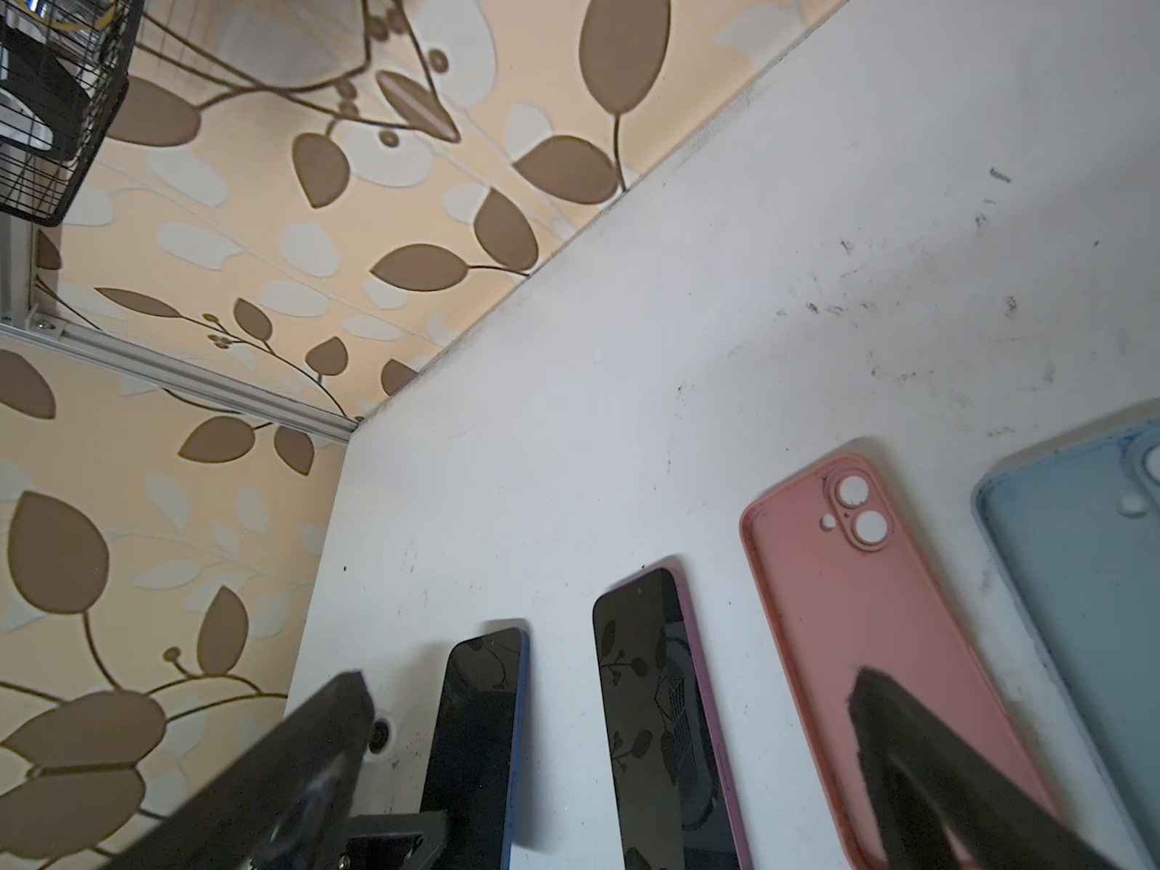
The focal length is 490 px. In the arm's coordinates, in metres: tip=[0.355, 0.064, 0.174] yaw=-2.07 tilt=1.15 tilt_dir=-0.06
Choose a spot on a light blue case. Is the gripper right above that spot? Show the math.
Light blue case: pixel (1155, 605)
Where the gripper would land: (884, 712)
Gap right in the image ~ 0.090 m
Gap up in the image ~ 0.029 m
Image right, in the arm's axes = (cos(yaw), sin(yaw)) = (cos(-2.07), sin(-2.07)) = (-0.479, -0.878)
Image up, in the arm's axes = (-sin(yaw), cos(yaw)) = (0.878, -0.479)
Move = gap right * image right + gap up * image up = 0.090 * (-0.479, -0.878) + 0.029 * (0.878, -0.479) = (-0.018, -0.093) m
Target = tip + move = (0.355, 0.064) + (-0.018, -0.093) = (0.337, -0.029) m
Distance to move = sqrt((-0.018)**2 + (-0.093)**2) = 0.095 m
Lined up (within 0.02 m)? 0.095 >= 0.02, so no
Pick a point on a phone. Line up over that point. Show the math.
Phone: pixel (672, 777)
Where the gripper would land: (884, 712)
Gap right in the image ~ -0.106 m
Gap up in the image ~ -0.027 m
Image right, in the arm's axes = (cos(yaw), sin(yaw)) = (cos(-2.07), sin(-2.07)) = (-0.479, -0.878)
Image up, in the arm's axes = (-sin(yaw), cos(yaw)) = (0.878, -0.479)
Move = gap right * image right + gap up * image up = -0.106 * (-0.479, -0.878) + (-0.027) * (0.878, -0.479) = (0.027, 0.106) m
Target = tip + move = (0.355, 0.064) + (0.027, 0.106) = (0.382, 0.170) m
Distance to move = sqrt(0.027**2 + 0.106**2) = 0.109 m
Lined up already (within 0.02 m)? 0.109 >= 0.02, so no
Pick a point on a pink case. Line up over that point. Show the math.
Pink case: pixel (850, 596)
Where the gripper would land: (884, 712)
Gap right in the image ~ -0.002 m
Gap up in the image ~ 0.043 m
Image right, in the arm's axes = (cos(yaw), sin(yaw)) = (cos(-2.07), sin(-2.07)) = (-0.479, -0.878)
Image up, in the arm's axes = (-sin(yaw), cos(yaw)) = (0.878, -0.479)
Move = gap right * image right + gap up * image up = -0.002 * (-0.479, -0.878) + 0.043 * (0.878, -0.479) = (0.039, -0.019) m
Target = tip + move = (0.355, 0.064) + (0.039, -0.019) = (0.394, 0.045) m
Distance to move = sqrt(0.039**2 + (-0.019)**2) = 0.043 m
Lined up already (within 0.02 m)? 0.043 >= 0.02, so no
